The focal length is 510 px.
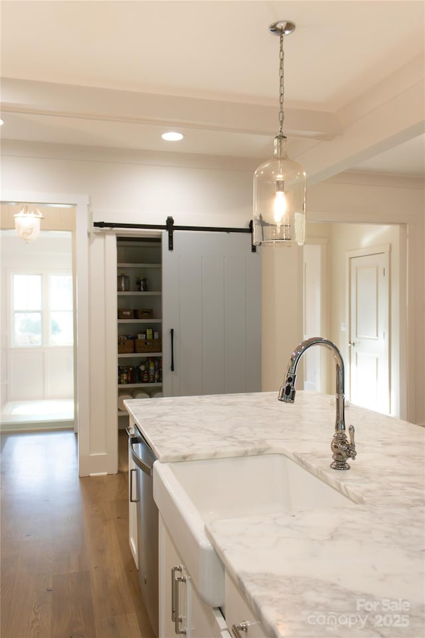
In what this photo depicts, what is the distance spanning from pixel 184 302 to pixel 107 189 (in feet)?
3.72

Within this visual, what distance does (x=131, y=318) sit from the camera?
5.62 metres

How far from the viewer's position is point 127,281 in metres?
5.62

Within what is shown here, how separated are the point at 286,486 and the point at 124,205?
3.06 metres

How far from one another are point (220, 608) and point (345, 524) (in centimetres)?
34

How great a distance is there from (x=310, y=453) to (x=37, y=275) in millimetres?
6511

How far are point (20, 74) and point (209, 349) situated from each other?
251 cm

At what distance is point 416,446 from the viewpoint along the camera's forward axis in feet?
5.98

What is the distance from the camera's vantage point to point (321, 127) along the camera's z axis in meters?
3.51

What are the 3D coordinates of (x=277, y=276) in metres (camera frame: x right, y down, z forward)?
(0.59, -0.39, 4.62)

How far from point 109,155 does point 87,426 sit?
223 cm

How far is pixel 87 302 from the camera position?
13.6 feet

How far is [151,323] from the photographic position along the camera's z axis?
5832 millimetres

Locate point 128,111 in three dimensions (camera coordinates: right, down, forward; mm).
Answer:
(-531, -1307, 3219)

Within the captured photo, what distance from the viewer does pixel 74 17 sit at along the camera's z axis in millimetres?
2396

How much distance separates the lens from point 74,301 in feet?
21.4

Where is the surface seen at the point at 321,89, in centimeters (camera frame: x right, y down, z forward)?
(69, -145, 322)

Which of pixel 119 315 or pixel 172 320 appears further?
pixel 119 315

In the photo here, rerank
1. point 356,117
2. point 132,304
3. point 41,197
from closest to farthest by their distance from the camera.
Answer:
point 356,117 < point 41,197 < point 132,304

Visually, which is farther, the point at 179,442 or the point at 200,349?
the point at 200,349

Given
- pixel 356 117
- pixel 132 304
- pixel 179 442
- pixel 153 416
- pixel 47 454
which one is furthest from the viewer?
pixel 132 304

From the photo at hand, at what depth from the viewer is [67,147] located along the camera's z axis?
4078 millimetres

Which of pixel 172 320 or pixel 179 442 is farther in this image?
pixel 172 320
